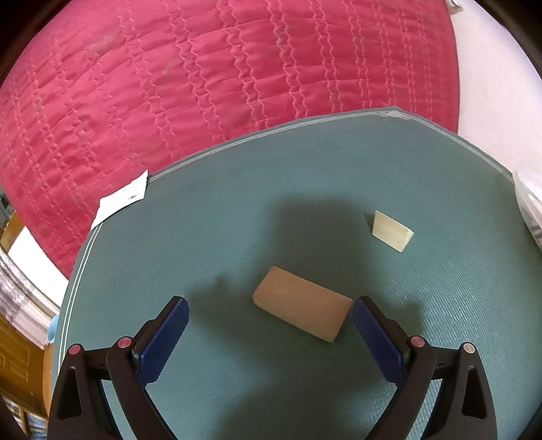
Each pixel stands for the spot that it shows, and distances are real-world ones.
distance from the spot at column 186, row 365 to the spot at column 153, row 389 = 3.9 cm
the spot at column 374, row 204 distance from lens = 18.5 cm
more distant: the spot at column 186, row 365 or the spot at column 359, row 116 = the spot at column 359, row 116
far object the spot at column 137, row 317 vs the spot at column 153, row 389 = the spot at column 137, row 317
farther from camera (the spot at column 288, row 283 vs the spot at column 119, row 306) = the spot at column 119, row 306
